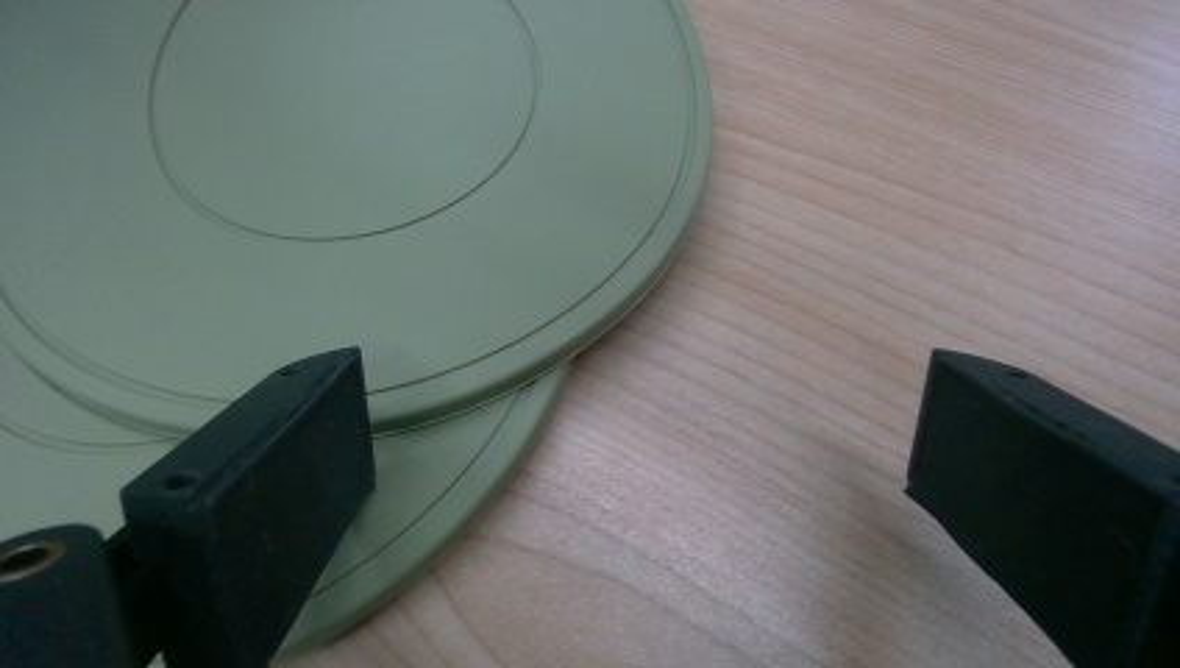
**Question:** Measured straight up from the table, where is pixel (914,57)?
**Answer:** Its height is 0.0 cm.

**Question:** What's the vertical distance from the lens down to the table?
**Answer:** It's 10.4 cm up.

